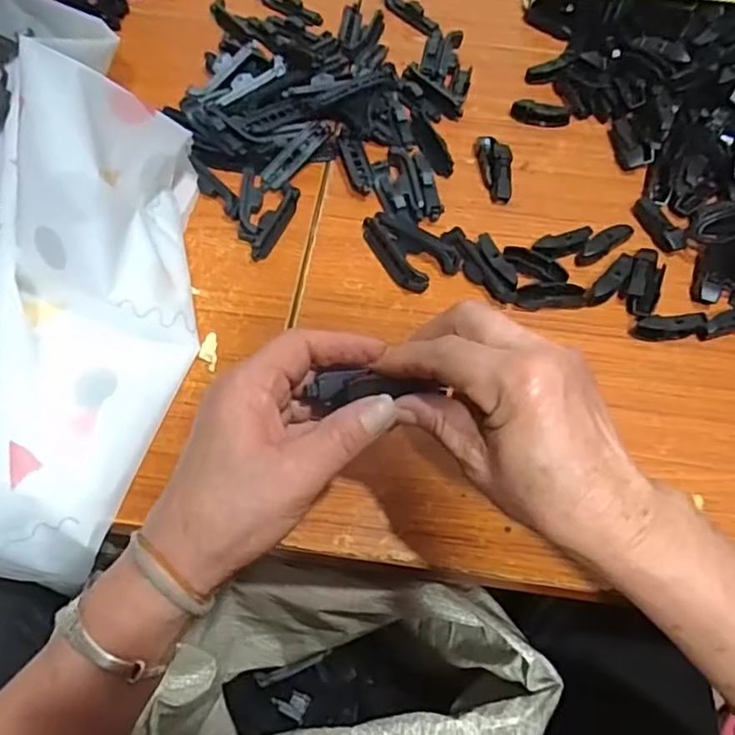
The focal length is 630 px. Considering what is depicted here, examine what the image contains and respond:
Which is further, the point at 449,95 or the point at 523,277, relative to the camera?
the point at 449,95

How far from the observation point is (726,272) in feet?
1.543

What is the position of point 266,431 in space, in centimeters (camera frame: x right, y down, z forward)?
(-4.5, 2.9, 28.1)

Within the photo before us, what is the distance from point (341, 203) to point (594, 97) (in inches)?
9.76

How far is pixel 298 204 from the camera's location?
0.505 m

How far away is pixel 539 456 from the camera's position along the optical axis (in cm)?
26.0

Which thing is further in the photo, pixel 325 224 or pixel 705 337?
pixel 325 224

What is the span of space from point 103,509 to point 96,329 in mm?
130

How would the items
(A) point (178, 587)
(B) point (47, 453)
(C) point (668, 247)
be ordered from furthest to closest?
(C) point (668, 247), (B) point (47, 453), (A) point (178, 587)

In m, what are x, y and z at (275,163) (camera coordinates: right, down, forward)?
(-0.074, -0.165, 0.508)

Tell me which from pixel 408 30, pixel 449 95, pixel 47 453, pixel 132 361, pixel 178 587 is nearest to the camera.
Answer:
pixel 178 587

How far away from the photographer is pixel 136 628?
0.254 metres

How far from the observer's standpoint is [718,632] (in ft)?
0.829

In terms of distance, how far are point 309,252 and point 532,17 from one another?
36.2 cm

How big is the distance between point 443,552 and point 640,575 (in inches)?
5.47

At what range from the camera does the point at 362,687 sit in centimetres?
61.2

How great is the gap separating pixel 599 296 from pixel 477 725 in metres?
0.304

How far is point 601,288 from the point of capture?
461mm

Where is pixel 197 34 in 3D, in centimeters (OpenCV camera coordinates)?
(-17.4, -34.0, 64.2)

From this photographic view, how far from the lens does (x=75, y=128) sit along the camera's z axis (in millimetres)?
367

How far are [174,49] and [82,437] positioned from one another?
42.8cm

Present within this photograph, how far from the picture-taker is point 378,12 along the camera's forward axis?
612mm

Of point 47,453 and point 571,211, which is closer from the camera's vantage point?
point 47,453
